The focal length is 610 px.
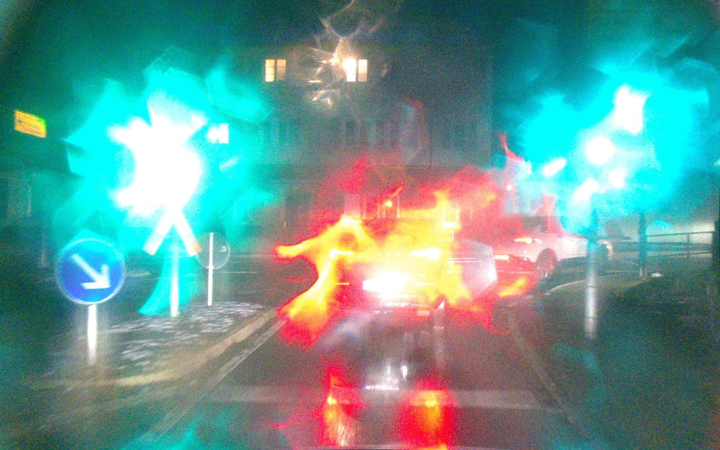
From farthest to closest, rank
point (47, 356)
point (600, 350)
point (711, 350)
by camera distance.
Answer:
point (600, 350) → point (711, 350) → point (47, 356)

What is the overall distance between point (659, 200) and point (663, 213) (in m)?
0.81

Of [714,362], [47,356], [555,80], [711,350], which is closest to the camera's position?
[47,356]

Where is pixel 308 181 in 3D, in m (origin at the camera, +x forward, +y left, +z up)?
(29.25, 2.75, 1.82)

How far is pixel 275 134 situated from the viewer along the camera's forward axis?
30790 millimetres

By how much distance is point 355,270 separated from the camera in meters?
8.34

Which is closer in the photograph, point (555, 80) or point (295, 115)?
point (555, 80)

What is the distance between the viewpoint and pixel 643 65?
33.9ft

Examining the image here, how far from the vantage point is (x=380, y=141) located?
103 ft

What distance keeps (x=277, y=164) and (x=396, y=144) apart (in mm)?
8853

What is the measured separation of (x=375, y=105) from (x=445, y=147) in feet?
13.2

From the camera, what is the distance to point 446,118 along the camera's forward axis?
30478mm

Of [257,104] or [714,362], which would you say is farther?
[257,104]

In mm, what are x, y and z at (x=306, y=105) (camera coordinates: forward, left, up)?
(30814, 3012, 5616)

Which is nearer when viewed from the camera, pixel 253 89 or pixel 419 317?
pixel 419 317

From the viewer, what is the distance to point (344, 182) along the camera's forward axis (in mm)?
30599

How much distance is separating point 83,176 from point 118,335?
2450 centimetres

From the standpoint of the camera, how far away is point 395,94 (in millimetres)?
30541

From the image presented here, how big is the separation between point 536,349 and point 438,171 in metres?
23.4

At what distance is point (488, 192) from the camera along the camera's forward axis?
3040 centimetres

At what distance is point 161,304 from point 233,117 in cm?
2626

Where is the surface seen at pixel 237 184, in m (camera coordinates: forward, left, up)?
(31.01, 6.59, 1.81)

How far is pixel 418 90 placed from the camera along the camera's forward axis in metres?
30.6
